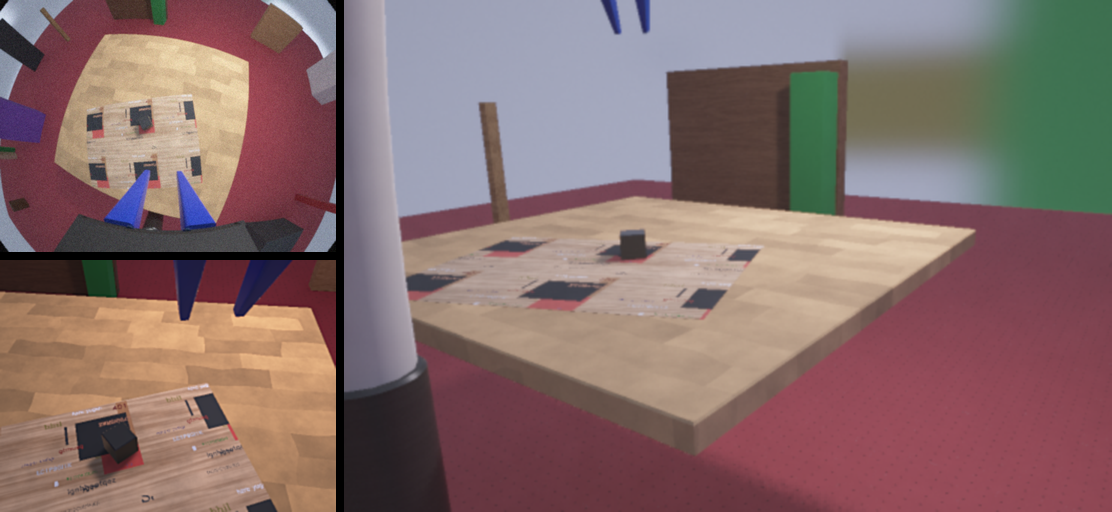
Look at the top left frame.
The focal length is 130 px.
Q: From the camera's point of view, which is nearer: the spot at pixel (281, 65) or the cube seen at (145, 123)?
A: cube seen at (145, 123)
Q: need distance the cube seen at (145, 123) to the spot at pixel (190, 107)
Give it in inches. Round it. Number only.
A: 7
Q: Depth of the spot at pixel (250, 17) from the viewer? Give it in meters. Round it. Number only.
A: 1.39
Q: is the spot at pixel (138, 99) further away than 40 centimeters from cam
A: Yes.
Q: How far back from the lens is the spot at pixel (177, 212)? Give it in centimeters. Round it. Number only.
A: 43
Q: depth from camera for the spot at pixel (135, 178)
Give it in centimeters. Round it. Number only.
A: 45
